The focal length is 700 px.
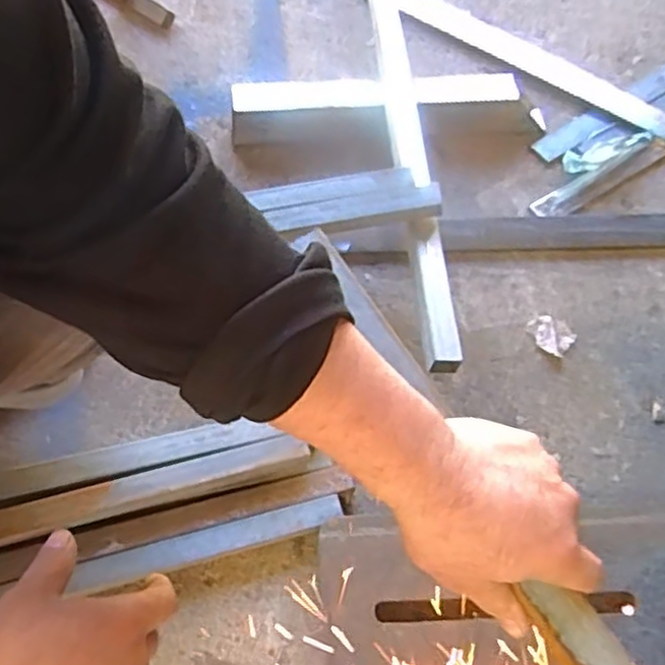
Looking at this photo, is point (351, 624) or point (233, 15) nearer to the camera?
point (351, 624)

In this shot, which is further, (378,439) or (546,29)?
(546,29)

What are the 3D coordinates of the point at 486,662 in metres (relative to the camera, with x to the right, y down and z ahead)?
(0.142, 0.313, 0.674)

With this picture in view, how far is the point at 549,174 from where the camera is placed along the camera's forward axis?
41.59 inches

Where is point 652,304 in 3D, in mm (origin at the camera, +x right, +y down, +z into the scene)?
(407, -33, 974)

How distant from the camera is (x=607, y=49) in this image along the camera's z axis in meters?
1.185

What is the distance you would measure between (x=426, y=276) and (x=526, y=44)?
0.526m

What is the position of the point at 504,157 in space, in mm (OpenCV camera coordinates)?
(240, -247, 1059)

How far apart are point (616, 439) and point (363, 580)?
369 mm

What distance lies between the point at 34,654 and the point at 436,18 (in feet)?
3.679

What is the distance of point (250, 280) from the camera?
0.363 meters

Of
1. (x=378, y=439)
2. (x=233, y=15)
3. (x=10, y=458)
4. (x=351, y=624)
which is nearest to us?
(x=378, y=439)

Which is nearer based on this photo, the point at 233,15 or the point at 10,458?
the point at 10,458

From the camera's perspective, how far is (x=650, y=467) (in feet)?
2.847

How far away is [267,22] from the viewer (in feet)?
3.759

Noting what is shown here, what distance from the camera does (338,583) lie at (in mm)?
700

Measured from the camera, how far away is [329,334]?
382mm

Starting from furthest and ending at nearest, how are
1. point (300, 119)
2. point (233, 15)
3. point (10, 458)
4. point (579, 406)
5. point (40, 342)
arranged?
1. point (233, 15)
2. point (300, 119)
3. point (579, 406)
4. point (10, 458)
5. point (40, 342)

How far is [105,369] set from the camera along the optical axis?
829 mm

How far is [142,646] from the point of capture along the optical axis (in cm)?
38.3

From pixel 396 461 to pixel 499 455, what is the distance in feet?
0.231

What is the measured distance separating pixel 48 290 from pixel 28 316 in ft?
0.347

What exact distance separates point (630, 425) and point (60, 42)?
80.5 cm
